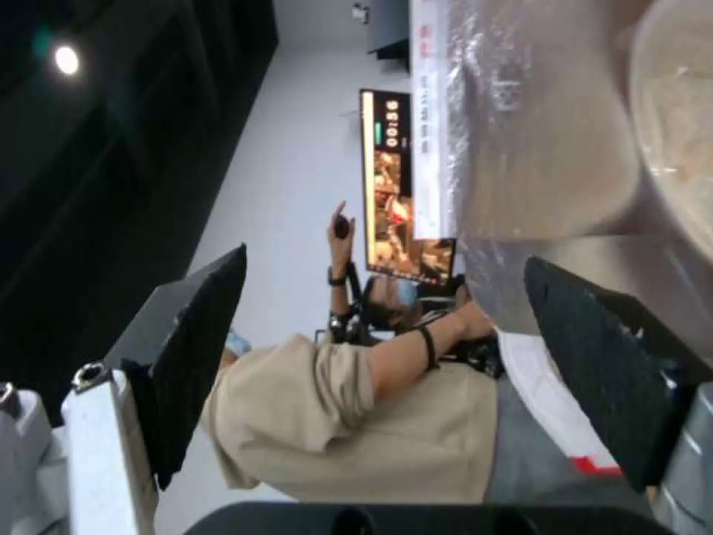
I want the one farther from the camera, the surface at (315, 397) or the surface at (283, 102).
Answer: the surface at (283, 102)
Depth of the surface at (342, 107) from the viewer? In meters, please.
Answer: 4.86 meters
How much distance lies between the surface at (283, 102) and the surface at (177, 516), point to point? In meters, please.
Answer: 3.81 meters
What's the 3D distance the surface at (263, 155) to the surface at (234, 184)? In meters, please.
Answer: 0.48 meters
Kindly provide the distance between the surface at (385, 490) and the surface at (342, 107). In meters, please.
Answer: 4.58 meters
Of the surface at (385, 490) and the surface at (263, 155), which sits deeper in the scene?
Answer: the surface at (263, 155)
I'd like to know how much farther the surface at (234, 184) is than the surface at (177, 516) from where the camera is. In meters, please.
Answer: 1.77 meters
